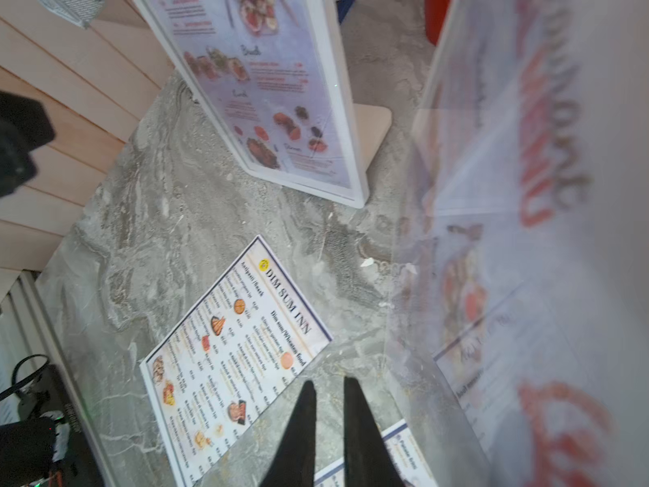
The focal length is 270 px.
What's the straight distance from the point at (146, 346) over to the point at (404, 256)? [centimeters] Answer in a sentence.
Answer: The Euclidean distance from the point at (146, 346) to the point at (404, 256) measures 32.9 centimeters.
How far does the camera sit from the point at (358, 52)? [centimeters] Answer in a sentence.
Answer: From where the picture was taken, the point at (358, 52) is about 33.2 centimeters away.
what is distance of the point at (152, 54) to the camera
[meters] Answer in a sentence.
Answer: The depth of the point at (152, 54) is 0.508 meters.
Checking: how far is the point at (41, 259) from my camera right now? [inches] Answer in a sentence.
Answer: From where the picture was taken, the point at (41, 259) is about 20.8 inches away.
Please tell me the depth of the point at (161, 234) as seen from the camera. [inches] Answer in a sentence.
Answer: The distance from the camera to the point at (161, 234) is 15.4 inches.
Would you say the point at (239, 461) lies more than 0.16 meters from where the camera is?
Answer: Yes
